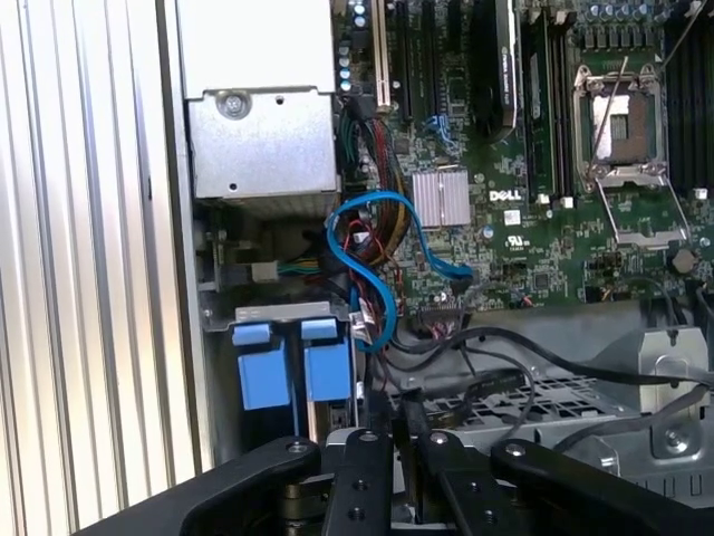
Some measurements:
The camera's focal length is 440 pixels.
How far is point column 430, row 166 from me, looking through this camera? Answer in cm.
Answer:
34.7
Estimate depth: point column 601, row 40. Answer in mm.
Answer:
348
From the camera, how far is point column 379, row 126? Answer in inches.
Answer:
10.7
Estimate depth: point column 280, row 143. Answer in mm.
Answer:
195
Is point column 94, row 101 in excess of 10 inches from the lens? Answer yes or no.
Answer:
Yes.
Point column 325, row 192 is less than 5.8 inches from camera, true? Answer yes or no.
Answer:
No.
